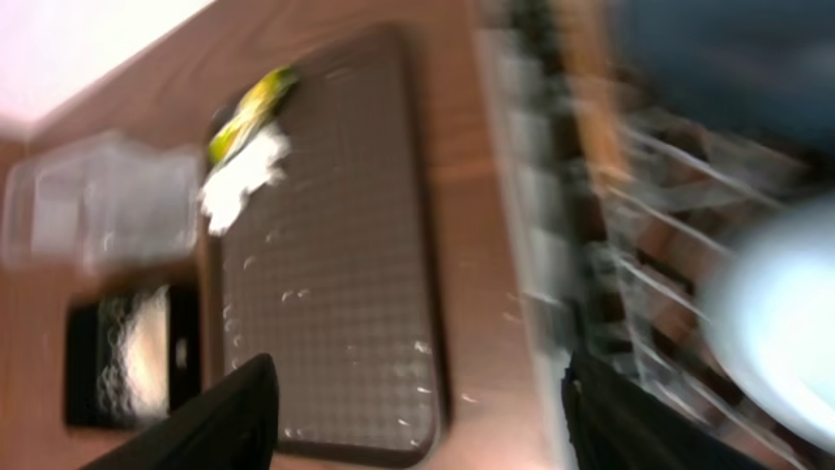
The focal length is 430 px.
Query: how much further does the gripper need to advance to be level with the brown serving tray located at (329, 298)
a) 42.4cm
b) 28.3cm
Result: b
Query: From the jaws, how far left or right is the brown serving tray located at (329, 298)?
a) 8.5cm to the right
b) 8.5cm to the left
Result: b
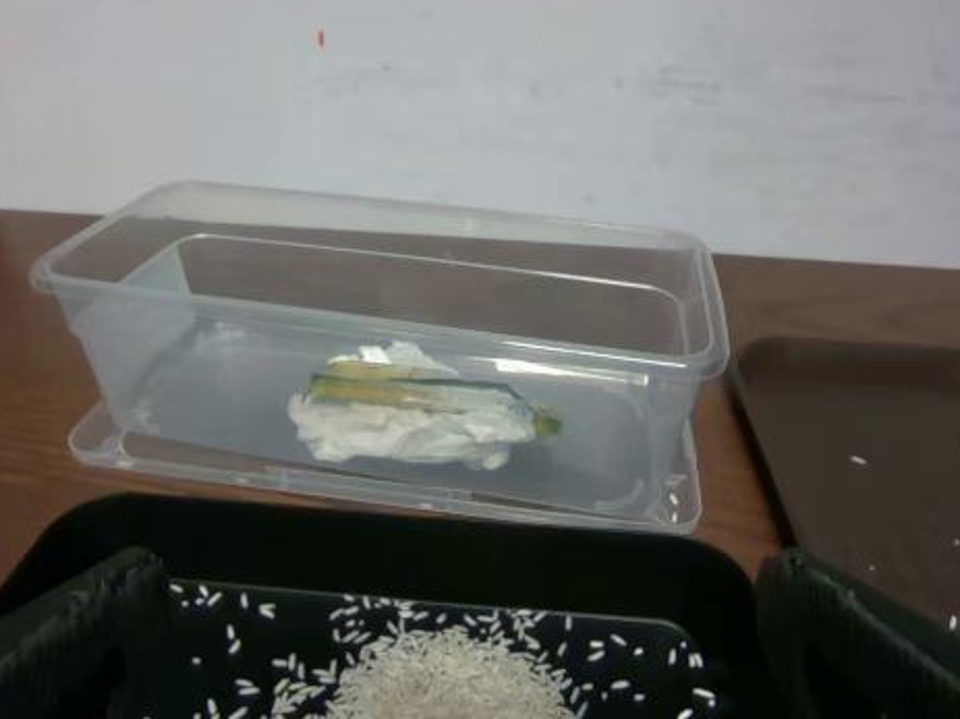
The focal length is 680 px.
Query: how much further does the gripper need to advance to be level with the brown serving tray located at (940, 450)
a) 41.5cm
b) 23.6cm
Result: b
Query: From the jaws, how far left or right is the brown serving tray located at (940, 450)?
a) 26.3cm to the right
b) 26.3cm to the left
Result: a
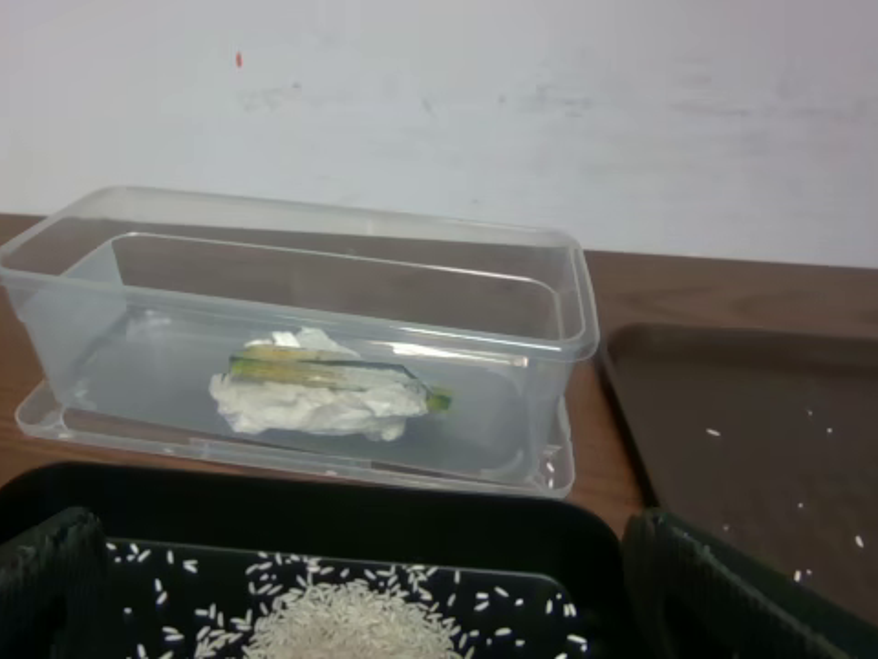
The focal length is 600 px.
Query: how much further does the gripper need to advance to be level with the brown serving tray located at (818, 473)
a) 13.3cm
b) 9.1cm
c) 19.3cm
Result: c
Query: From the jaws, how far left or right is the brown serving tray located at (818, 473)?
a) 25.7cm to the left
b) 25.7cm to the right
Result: b
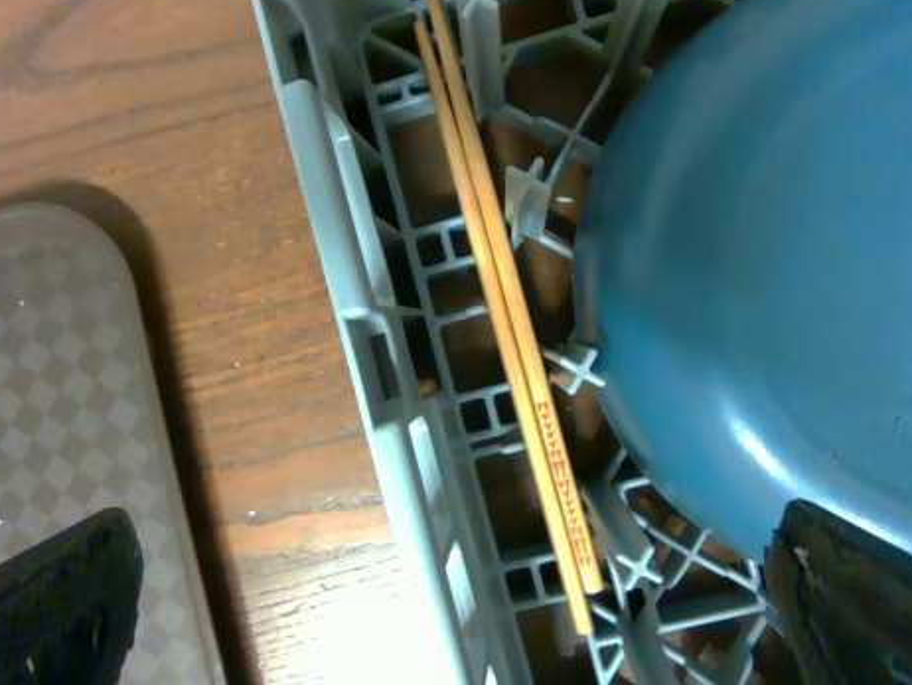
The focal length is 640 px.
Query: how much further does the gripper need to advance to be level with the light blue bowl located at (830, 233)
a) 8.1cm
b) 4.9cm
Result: a
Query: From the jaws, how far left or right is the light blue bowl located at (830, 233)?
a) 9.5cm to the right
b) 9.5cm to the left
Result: a
